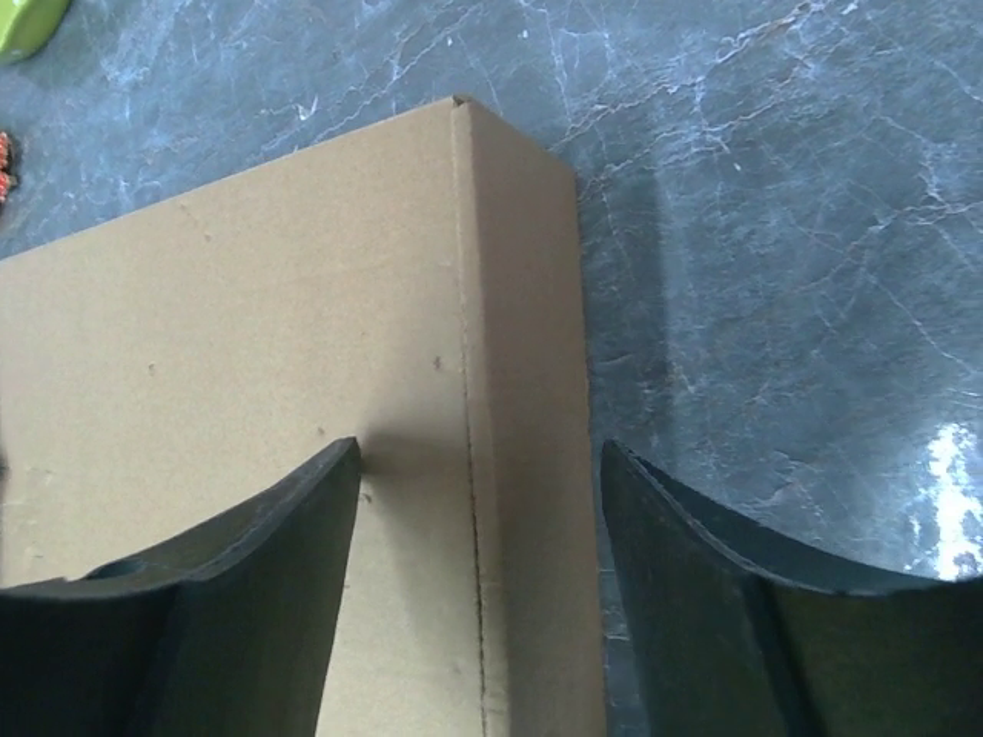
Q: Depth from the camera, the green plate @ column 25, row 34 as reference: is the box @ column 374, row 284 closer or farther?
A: closer
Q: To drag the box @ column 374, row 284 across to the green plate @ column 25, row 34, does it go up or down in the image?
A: up
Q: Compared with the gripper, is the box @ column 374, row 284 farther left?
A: yep
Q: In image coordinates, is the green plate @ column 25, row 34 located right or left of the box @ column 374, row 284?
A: left
